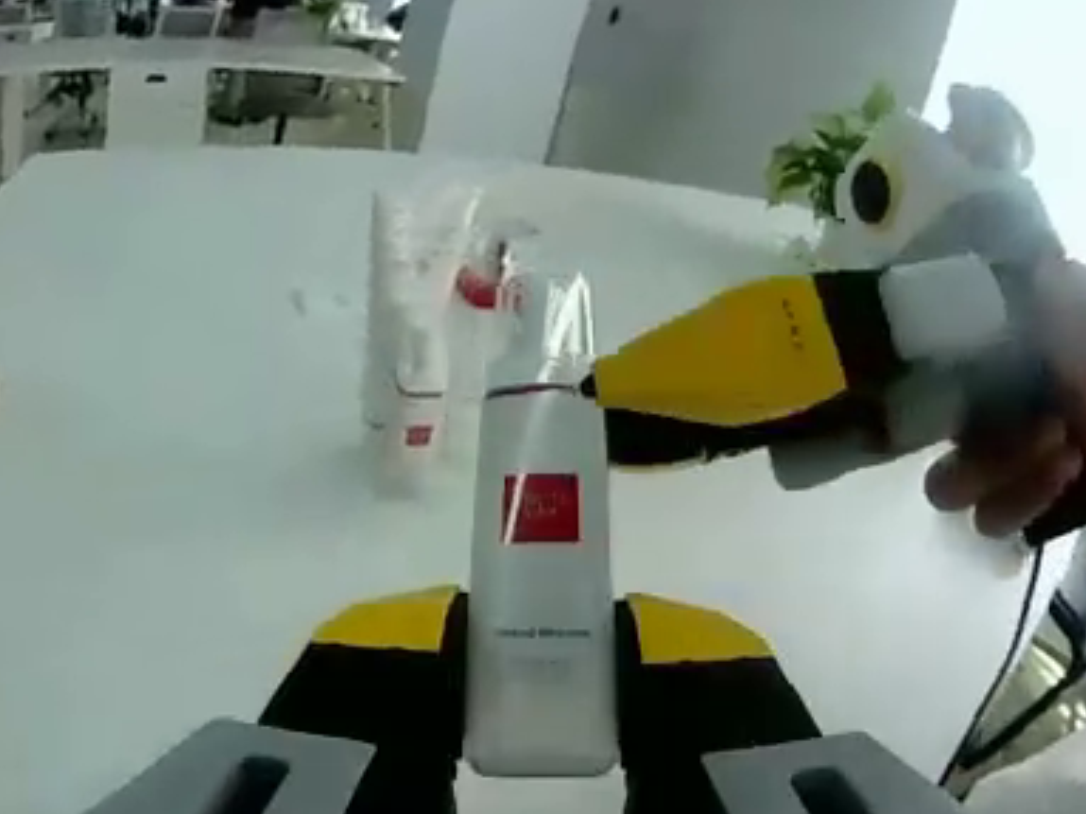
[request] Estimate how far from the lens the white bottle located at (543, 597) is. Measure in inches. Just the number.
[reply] 3.8
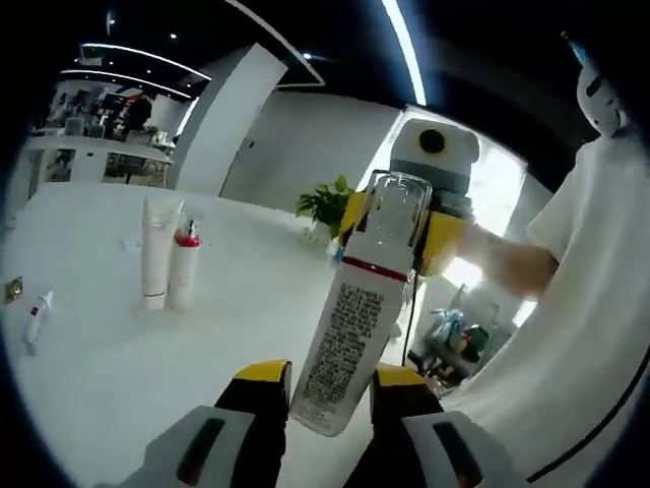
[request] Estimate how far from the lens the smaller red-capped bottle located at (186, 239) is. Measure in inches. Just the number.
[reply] 10.1
